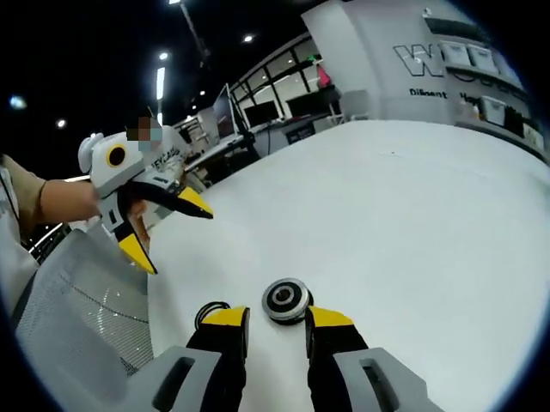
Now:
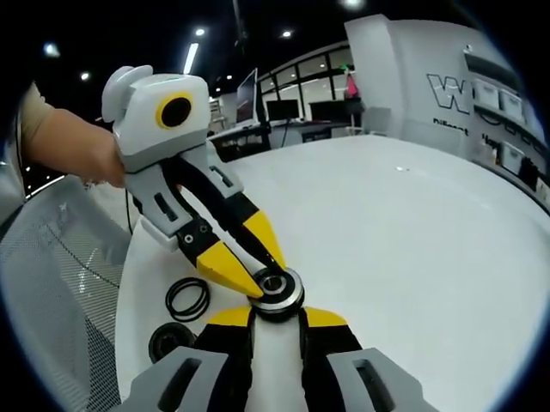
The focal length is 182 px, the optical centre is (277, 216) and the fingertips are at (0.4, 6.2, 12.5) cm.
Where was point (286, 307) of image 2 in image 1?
[295, 313]
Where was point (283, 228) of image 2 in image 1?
[285, 237]
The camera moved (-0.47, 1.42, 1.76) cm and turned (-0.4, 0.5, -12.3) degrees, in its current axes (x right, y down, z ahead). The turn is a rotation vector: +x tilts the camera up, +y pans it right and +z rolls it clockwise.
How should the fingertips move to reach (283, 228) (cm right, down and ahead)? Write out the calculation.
Match in image 1: (285, 237)
Lens distortion: small
Without the rotation = (285, 237) rotated by (0.4, -0.5, 12.3) degrees = (279, 237)
Disparity in y = 237 - 228 = 9 px, too small to triangulate
Estimated depth ≈ 21.8 cm
Right of the camera = (x - centre x) × depth / focal length = (283 - 277) × 21.8 / 182 = 0.7 cm
Down from the camera = (y - centre y) × depth / focal length = (228 - 216) × 21.8 / 182 = 1.4 cm
Offset = (right, down, depth) - fingertips = (0.7, 1.4, 21.8) - (0.4, 6.2, 12.5) = (0.3, -4.8, 9.3) cm
If I closed now, would that point be between the fingertips? no
